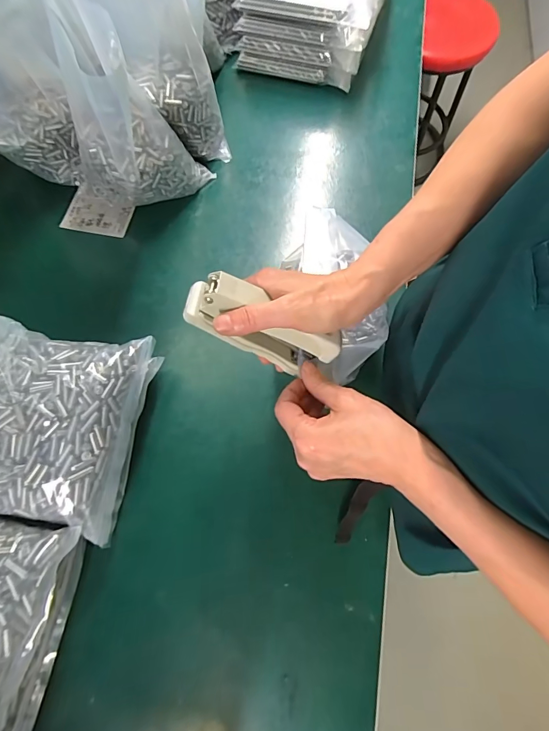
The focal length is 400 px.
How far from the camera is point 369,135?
1.855 feet

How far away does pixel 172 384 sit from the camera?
0.46 meters

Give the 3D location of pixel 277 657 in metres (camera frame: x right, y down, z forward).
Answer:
(0.002, 0.262, 0.386)

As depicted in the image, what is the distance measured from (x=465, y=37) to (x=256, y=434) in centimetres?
123.3

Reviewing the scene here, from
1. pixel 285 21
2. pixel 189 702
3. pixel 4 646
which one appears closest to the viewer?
pixel 4 646

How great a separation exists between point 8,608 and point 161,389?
22.2cm

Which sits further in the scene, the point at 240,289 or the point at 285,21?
the point at 285,21

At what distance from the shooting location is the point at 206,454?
0.44m

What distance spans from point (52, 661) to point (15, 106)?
592 mm

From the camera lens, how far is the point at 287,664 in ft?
1.26

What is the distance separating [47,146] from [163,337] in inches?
10.92

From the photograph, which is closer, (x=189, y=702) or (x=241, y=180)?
(x=189, y=702)

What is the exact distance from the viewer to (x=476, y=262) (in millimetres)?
221

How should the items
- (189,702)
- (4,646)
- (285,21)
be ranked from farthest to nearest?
(285,21)
(189,702)
(4,646)

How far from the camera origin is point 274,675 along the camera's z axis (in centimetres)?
38.3

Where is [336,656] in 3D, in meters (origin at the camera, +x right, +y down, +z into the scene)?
(0.056, 0.260, 0.385)

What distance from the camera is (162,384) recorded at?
46.4 cm

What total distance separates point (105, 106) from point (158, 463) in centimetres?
41.5

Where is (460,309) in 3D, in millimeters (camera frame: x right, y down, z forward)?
(110, -34, 234)

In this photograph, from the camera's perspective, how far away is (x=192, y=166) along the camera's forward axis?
524 mm

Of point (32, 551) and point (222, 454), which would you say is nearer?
point (32, 551)

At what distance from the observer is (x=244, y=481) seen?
0.43 meters

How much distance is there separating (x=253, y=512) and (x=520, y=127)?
39.4cm
